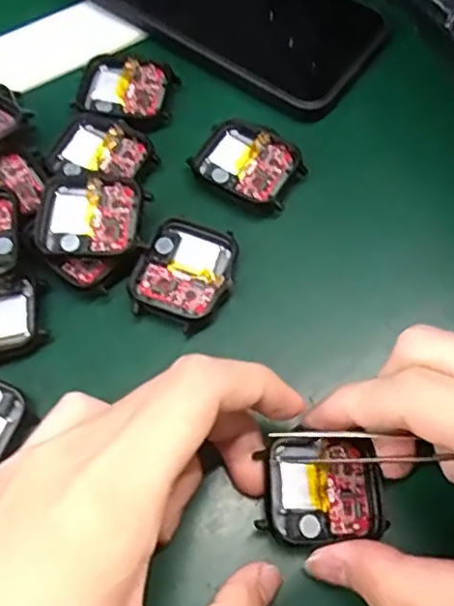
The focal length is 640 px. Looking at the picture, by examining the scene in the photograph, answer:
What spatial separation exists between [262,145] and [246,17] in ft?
0.278

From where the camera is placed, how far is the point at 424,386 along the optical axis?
194 mm

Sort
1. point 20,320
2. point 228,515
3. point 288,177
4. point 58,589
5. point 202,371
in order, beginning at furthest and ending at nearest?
1. point 288,177
2. point 20,320
3. point 228,515
4. point 202,371
5. point 58,589

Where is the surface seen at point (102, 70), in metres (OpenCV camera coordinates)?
(-0.061, -0.115, 0.314)

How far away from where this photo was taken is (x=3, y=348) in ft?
0.825

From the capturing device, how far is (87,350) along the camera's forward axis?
0.264 m

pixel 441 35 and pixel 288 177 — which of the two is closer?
pixel 288 177

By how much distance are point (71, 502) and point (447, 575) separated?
114 mm

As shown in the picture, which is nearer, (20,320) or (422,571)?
(422,571)

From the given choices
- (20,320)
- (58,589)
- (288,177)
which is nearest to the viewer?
(58,589)

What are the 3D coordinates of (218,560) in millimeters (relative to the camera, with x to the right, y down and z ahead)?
(-3, 90, 228)

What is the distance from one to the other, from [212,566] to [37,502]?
0.262 feet

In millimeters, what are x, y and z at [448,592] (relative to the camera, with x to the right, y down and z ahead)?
(66, 86, 192)

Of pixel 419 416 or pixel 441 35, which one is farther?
pixel 441 35

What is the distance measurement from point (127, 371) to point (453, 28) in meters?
0.227

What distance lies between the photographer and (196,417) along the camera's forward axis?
184 mm

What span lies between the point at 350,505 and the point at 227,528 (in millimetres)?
45

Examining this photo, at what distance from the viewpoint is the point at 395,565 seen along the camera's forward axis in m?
0.202

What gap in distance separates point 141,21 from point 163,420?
23.0 centimetres

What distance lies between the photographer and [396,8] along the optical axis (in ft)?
1.109

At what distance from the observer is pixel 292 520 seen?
8.79 inches

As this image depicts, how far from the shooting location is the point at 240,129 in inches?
11.75

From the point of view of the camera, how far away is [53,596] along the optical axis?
0.166 meters
